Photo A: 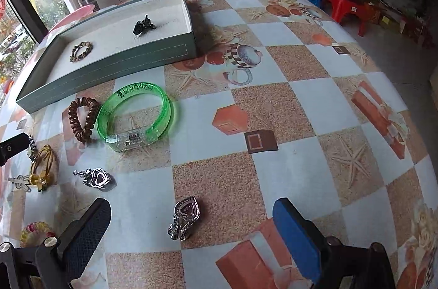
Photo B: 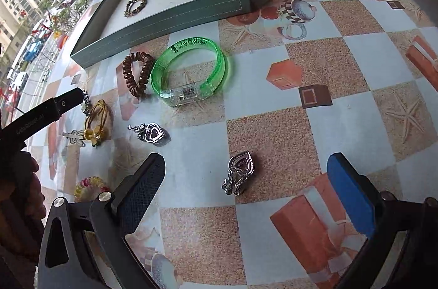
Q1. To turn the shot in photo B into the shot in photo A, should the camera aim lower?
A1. no

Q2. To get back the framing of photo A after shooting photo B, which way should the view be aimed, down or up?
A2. up

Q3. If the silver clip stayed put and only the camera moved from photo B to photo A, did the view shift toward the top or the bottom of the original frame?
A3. the top

